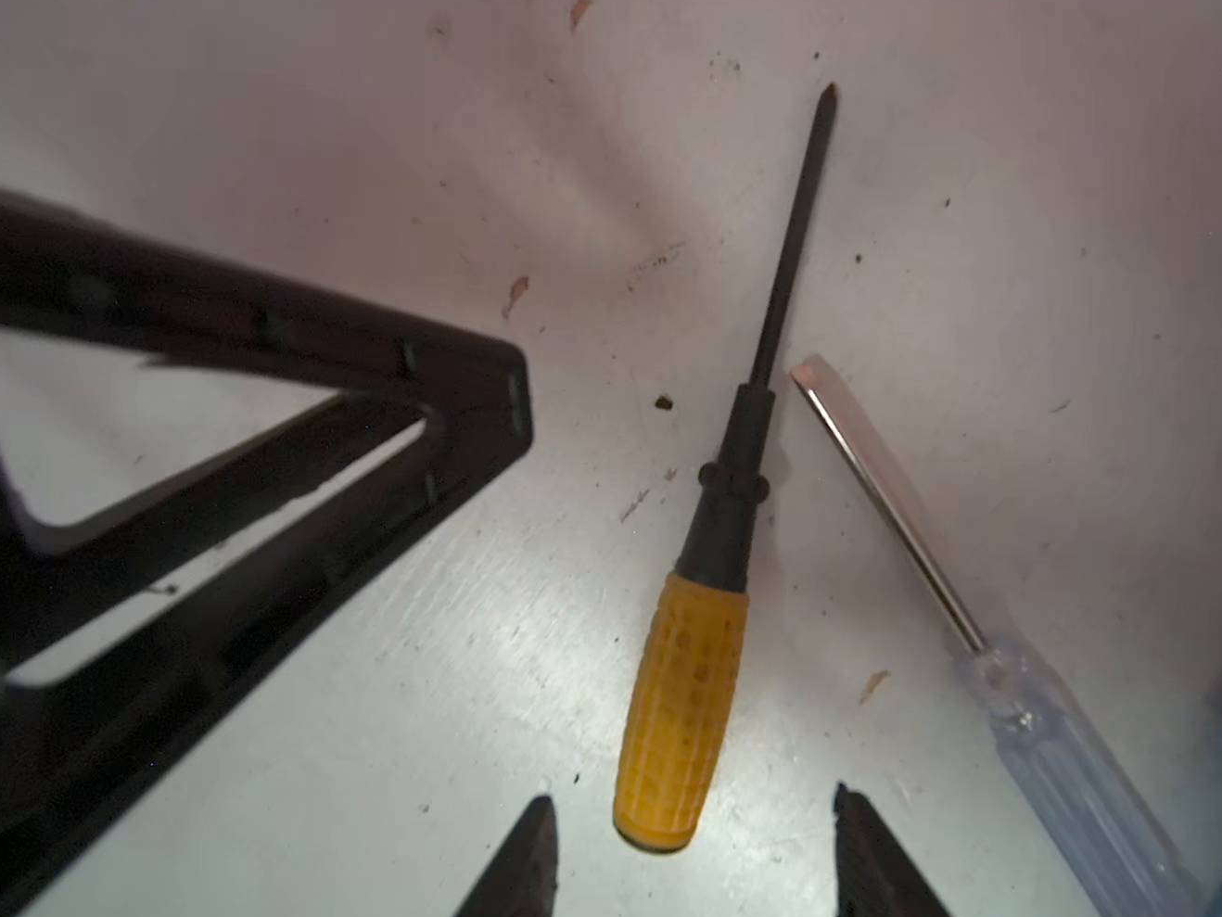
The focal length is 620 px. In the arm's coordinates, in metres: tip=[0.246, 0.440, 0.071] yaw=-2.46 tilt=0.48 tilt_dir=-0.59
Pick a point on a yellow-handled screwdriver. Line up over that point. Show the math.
Yellow-handled screwdriver: pixel (681, 706)
Where the gripper would land: (705, 730)
Error right in the picture ~ -0.005 m
Error up in the picture ~ 0.004 m
Picture right, in the arm's axes = (cos(yaw), sin(yaw)) = (cos(-2.46), sin(-2.46)) = (-0.777, -0.630)
Picture up, in the arm's axes = (-sin(yaw), cos(yaw)) = (0.630, -0.777)
Move = error right * picture right + error up * picture up = -0.005 * (-0.777, -0.630) + 0.004 * (0.630, -0.777) = (0.006, 0.000) m
Goal = tip + move = (0.246, 0.440) + (0.006, 0.000) = (0.252, 0.440) m
Length of the move = sqrt(0.006**2 + 0.000**2) = 0.006 m
Lined up before moving (within 0.02 m)? 0.006 < 0.02, so yes
